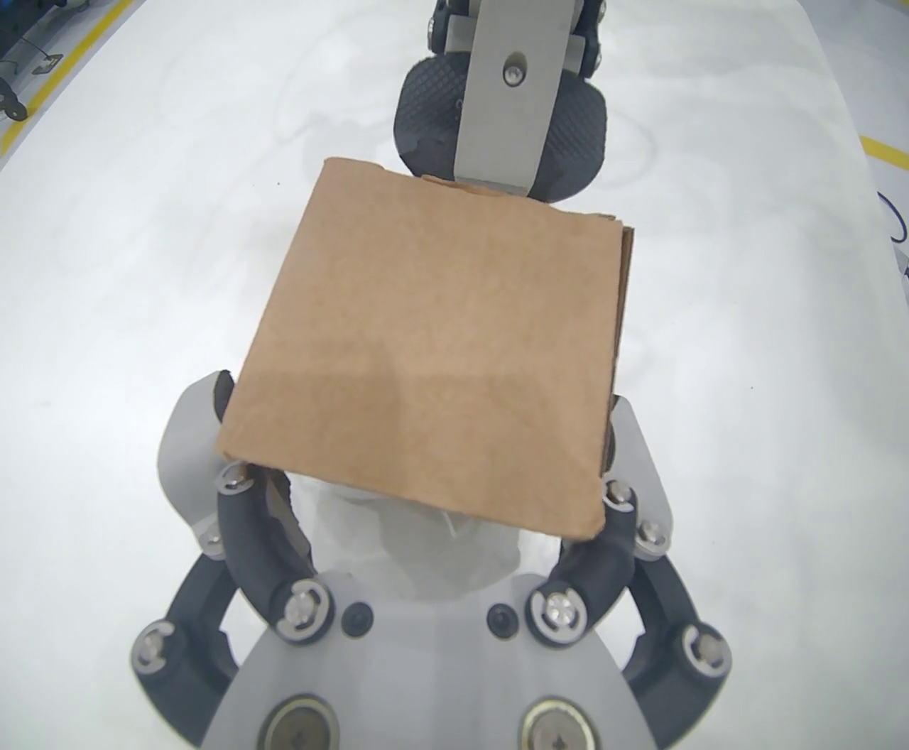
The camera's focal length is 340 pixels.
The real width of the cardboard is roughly 81 mm.
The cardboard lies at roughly 74 mm from the camera.
